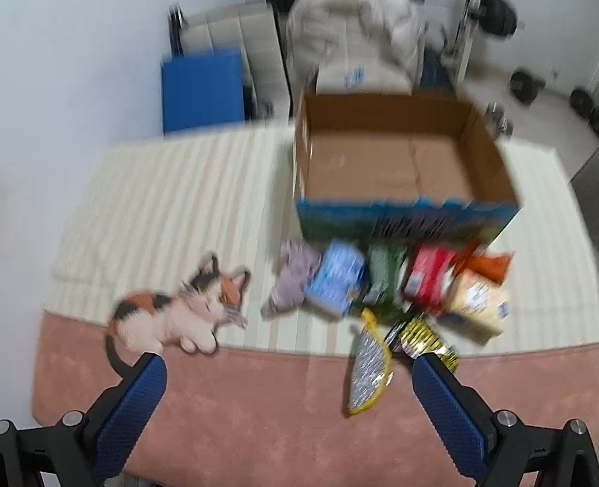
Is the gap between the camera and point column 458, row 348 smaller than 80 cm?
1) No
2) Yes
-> 2
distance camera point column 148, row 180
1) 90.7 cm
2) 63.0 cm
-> 2
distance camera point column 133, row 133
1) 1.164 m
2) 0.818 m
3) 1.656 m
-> 2
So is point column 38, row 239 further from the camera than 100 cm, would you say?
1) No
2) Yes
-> 1
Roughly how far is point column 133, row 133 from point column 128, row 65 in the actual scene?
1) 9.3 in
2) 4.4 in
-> 1
